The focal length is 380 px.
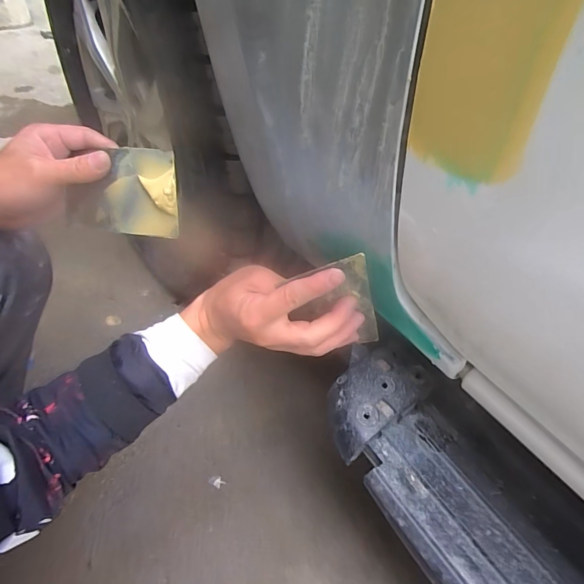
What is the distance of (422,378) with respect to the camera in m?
0.372

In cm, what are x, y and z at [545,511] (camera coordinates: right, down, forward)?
(21.0, 18.2, 31.5)

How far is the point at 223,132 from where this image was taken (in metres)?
0.427

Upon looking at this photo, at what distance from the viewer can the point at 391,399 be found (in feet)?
1.175

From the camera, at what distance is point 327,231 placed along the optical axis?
0.317 meters

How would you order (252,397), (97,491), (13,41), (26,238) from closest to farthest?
(26,238) → (97,491) → (252,397) → (13,41)

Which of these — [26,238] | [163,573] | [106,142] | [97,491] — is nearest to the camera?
[106,142]

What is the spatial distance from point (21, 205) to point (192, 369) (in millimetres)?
202

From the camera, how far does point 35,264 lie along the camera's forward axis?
408 millimetres

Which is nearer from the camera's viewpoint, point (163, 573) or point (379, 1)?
point (379, 1)

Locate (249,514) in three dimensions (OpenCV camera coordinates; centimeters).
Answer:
(-6.3, 33.5, 57.5)

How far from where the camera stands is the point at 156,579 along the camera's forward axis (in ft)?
1.691

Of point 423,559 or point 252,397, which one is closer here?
point 423,559

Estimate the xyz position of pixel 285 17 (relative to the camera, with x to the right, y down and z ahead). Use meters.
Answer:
(-0.004, -0.160, 0.223)

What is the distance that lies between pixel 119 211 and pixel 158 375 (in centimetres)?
15.1

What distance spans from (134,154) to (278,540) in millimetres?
539

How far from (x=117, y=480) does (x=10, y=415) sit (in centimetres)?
33.6

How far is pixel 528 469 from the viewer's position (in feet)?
1.104

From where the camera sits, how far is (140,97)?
640 millimetres

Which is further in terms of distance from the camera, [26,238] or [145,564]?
[145,564]

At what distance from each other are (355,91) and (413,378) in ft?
0.862

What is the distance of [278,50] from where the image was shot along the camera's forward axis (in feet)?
0.777

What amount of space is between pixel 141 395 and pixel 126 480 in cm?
35.5
